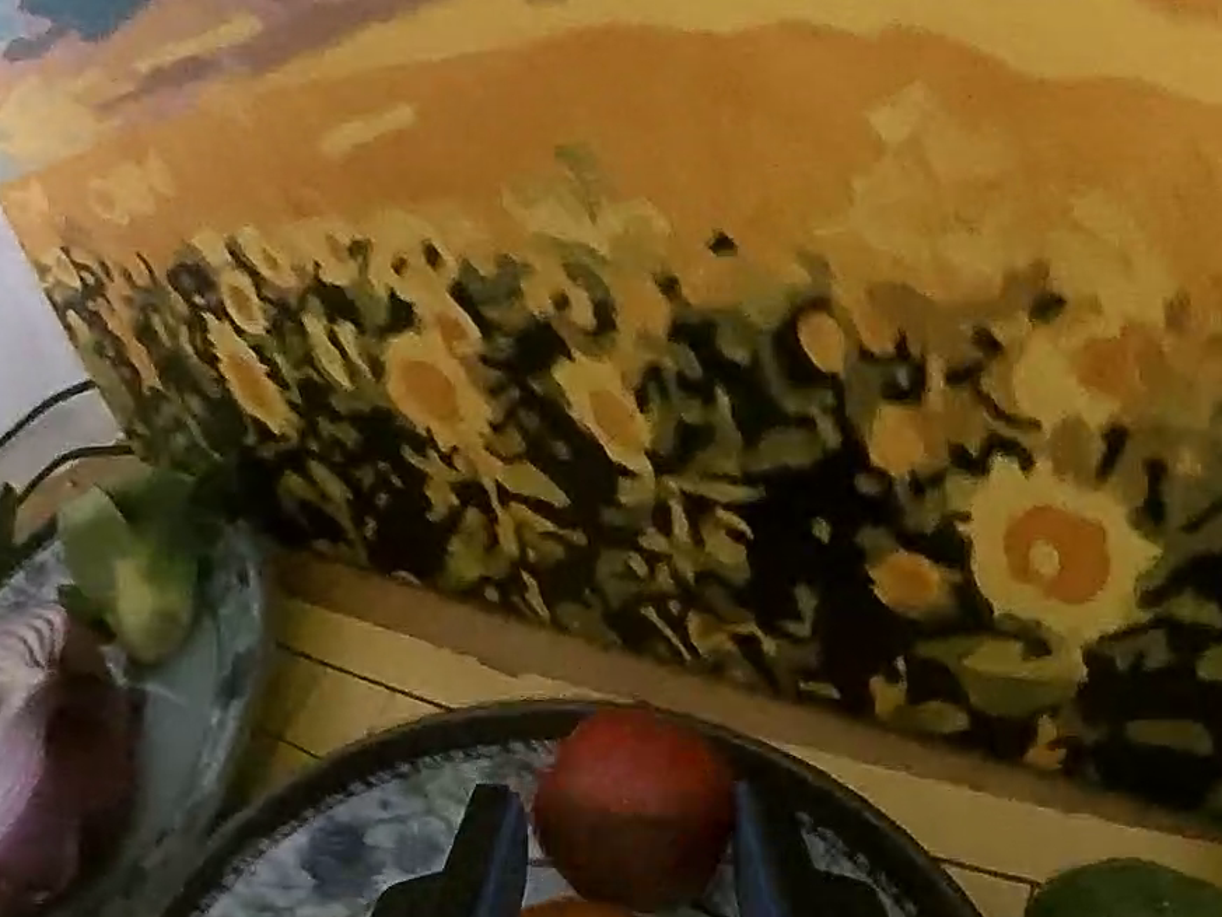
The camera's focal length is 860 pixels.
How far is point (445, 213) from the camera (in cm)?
12.1
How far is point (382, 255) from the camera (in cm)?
13.4
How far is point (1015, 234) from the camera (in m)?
0.08
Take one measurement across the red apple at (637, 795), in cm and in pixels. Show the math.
Actual size ≈ 2.9 cm
Edge pixels: (607, 903), (661, 716)
Size in the image = √((661 - 607)² + (903 - 716)²) = 195 px
